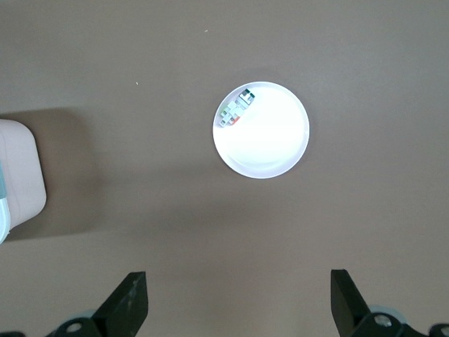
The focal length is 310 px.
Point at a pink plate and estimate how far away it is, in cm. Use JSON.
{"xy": [278, 141], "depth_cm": 61.0}
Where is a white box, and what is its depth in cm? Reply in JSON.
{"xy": [19, 181], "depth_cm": 54.3}
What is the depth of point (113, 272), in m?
0.656
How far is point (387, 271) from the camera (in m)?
0.650
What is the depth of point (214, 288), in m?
0.659
